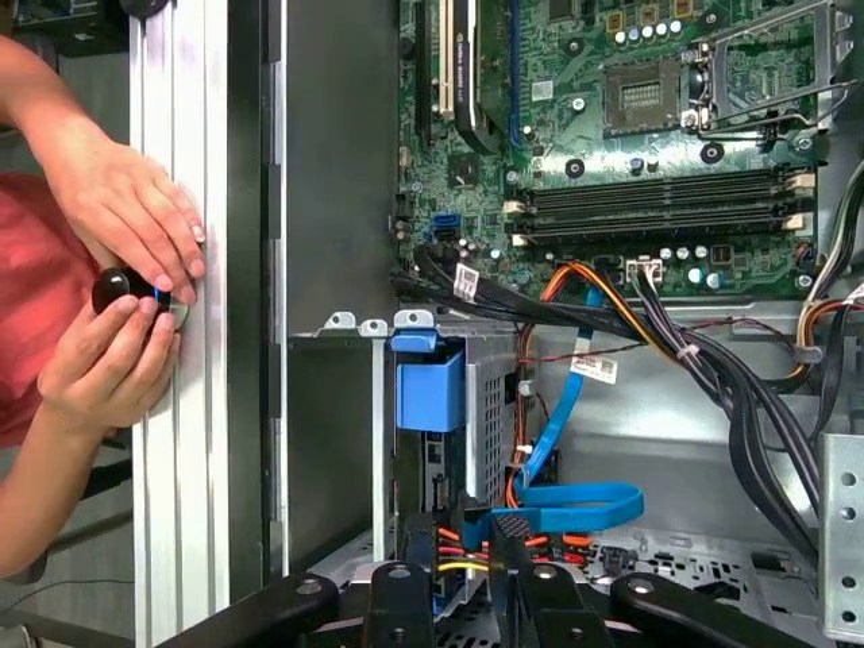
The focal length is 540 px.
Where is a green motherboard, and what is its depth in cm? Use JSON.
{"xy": [618, 135], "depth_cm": 31.7}
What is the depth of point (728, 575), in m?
0.287
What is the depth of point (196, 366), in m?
0.476
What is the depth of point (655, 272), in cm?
29.0
